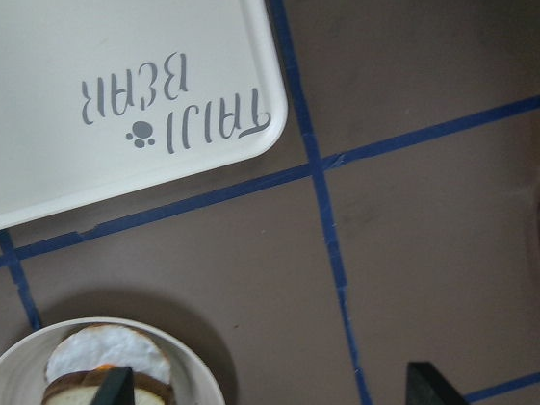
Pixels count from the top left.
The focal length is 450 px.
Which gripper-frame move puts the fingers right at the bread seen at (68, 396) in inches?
5.1 in to the left, 3.6 in down and 5.9 in forward, relative to the hand.
